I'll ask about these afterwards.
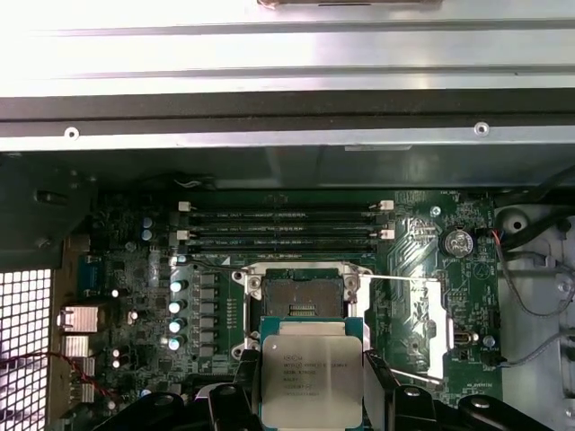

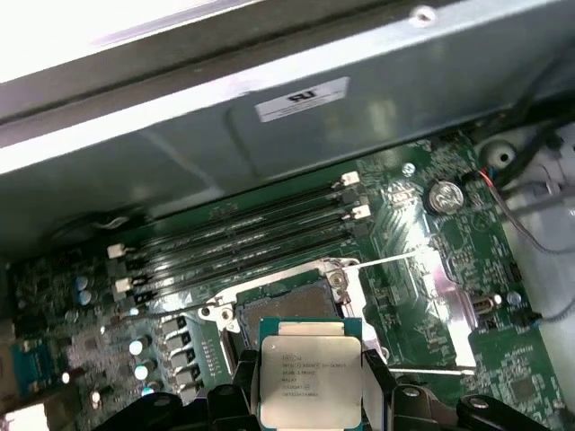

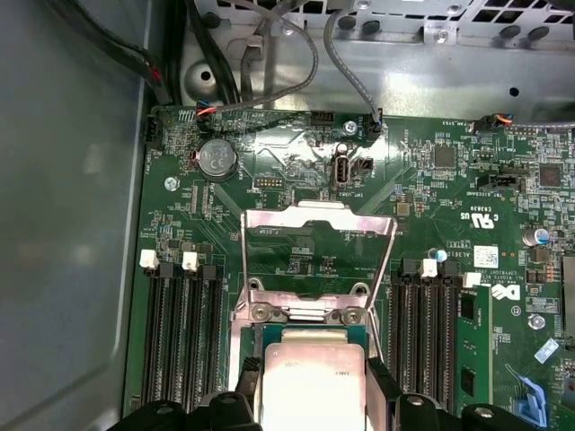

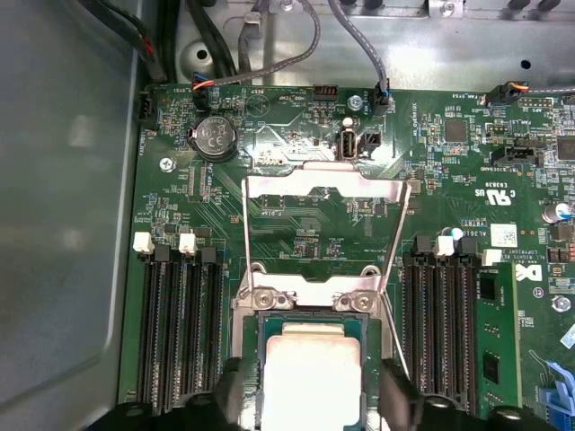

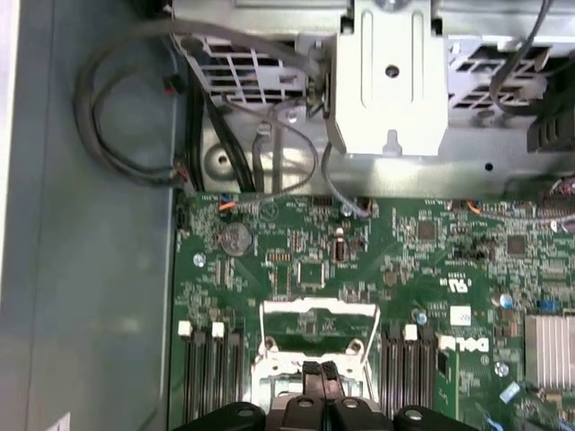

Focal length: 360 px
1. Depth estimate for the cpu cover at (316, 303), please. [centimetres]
approx. 22.8 cm
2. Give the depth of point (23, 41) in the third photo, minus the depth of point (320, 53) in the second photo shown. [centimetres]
3.0 cm
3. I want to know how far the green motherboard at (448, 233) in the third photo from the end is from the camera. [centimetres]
approx. 18.9 cm
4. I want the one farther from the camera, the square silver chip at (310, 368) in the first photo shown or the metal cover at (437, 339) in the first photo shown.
the metal cover
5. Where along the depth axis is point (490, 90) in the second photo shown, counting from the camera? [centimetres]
approx. 17.1 cm
